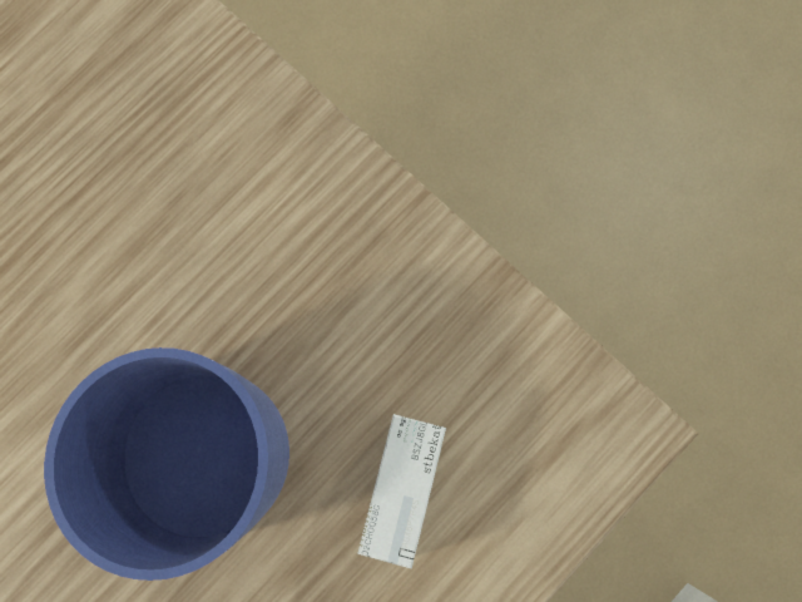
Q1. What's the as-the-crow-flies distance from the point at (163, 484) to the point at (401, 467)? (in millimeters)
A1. 119

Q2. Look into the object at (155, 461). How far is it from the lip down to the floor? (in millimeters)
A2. 60

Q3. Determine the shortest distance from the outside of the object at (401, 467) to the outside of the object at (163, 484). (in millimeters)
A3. 42

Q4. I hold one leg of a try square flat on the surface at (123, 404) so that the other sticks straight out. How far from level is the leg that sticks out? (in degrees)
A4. 4

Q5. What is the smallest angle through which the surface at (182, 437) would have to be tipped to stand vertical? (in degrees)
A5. 90

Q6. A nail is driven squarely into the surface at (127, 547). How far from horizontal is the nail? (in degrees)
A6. 3

